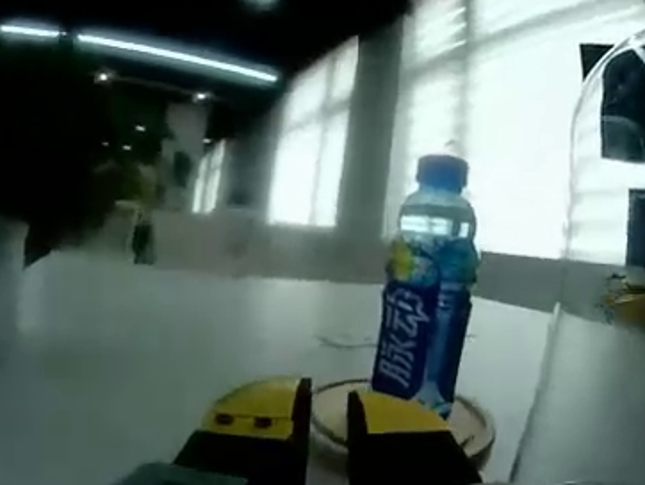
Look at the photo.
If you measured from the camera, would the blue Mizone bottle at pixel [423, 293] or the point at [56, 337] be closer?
Closer: the blue Mizone bottle at pixel [423, 293]

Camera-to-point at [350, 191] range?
Roughly 3.02 m.

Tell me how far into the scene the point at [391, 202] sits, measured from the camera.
Its depth is about 2.54 m.

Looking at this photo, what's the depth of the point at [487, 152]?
1.83 m from the camera.

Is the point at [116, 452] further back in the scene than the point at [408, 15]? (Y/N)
N

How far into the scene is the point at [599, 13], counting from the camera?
I'd say 1.15 m.

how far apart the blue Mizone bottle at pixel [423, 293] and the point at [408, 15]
Around 3.03 m, point to point.

